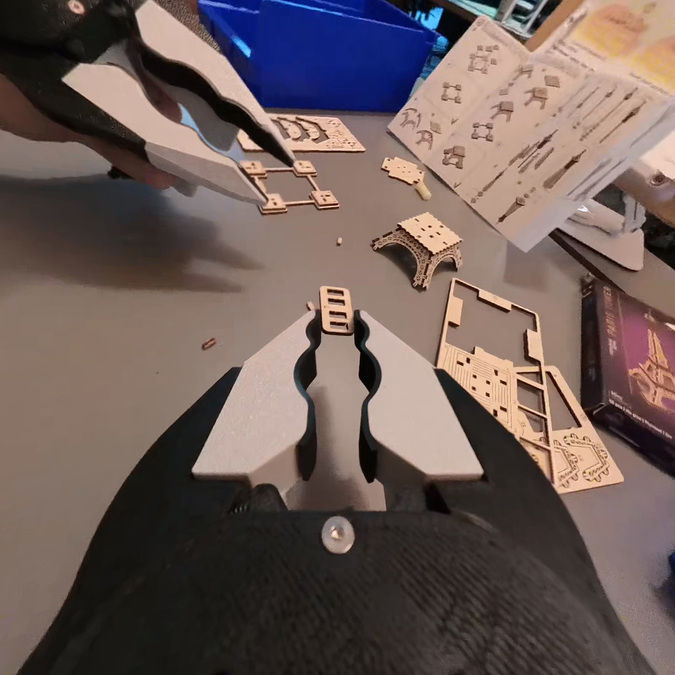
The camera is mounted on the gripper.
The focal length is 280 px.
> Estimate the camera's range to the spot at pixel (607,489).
Approximately 19.3 centimeters.
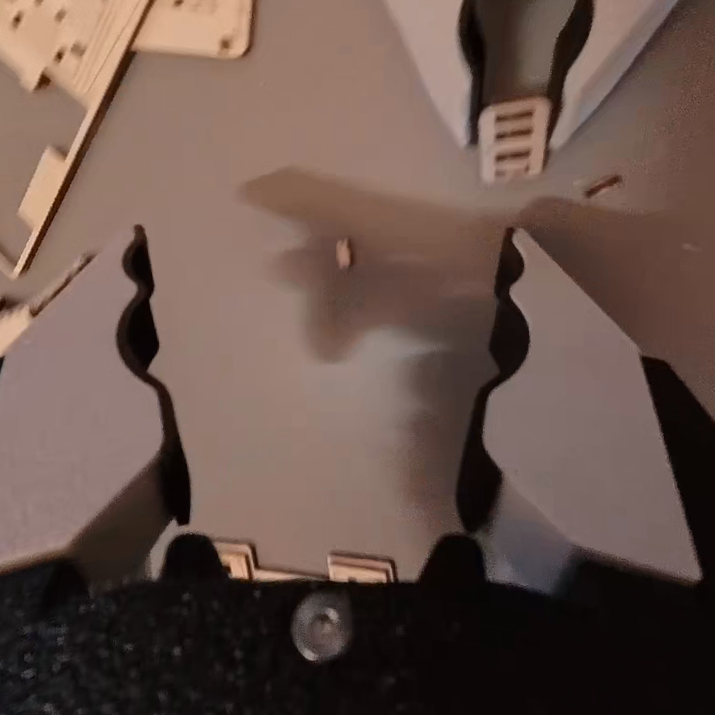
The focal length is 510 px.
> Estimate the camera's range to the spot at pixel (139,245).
Approximately 11.5 centimeters.
